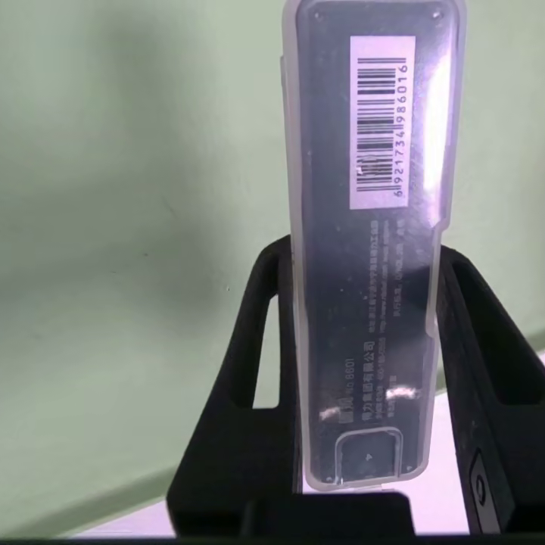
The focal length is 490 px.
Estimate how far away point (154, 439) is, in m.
0.225
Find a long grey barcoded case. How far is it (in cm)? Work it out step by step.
Position in the image: (372, 250)
Edge pixels: (292, 246), (440, 246)
Apparent size = 440 − 292 = 148 px
Actual size ≈ 4.1 cm
Depth = focal length × actual size / apparent size = 490 × 4.1 / 148 = 13.6 cm
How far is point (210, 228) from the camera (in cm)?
21.7
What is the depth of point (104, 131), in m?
0.202
